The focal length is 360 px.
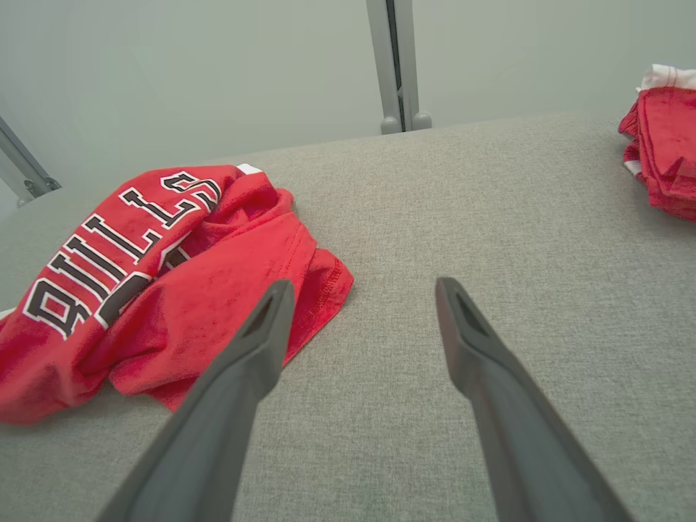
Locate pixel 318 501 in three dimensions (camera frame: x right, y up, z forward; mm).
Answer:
(-15, -122, 180)

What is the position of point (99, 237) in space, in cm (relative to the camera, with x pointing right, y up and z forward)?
(-17.5, 1.7, 25.1)

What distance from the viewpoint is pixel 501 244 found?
0.26 m

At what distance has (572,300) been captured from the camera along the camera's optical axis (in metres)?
0.22

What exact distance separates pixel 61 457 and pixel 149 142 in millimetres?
858

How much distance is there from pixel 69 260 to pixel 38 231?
29.1cm

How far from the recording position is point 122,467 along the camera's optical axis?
212 mm

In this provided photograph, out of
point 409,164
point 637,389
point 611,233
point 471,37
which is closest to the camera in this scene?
point 637,389

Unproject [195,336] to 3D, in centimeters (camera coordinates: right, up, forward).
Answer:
(-9.1, -4.5, 21.4)

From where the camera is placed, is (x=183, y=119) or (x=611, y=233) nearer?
(x=611, y=233)

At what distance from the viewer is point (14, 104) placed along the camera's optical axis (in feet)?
2.82

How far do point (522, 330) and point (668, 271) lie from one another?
0.10 metres

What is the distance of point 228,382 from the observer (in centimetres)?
7.0

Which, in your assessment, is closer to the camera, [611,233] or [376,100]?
[611,233]

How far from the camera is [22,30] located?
0.74 meters

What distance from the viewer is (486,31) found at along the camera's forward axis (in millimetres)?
648

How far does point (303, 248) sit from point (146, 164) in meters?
0.91

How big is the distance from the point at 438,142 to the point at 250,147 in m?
0.60

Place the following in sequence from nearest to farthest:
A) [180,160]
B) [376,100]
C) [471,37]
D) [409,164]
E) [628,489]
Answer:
1. [628,489]
2. [409,164]
3. [471,37]
4. [376,100]
5. [180,160]

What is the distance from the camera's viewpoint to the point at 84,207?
464 millimetres

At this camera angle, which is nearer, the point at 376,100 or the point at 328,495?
the point at 328,495

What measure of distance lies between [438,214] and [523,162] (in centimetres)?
11.0

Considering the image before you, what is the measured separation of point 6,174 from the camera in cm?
86.4
